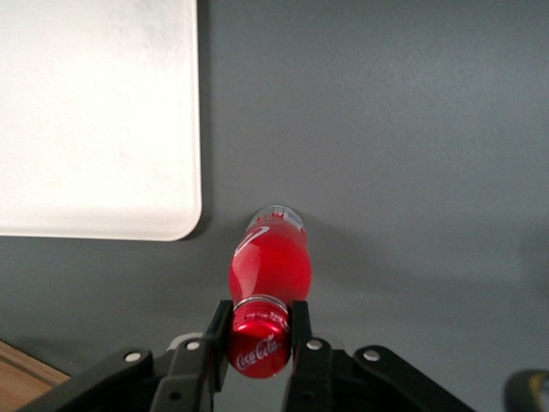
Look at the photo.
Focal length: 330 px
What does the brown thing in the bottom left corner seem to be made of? Wood, or a wood-look material
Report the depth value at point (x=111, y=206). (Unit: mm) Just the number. 314
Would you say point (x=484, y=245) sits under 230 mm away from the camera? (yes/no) no
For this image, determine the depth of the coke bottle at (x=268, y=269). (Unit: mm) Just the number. 170
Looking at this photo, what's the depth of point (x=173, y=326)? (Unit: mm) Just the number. 332
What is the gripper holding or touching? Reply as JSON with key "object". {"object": "red Coca-Cola bottle"}
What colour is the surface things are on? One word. Grey
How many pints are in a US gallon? There are 8 US pints in a US gallon.
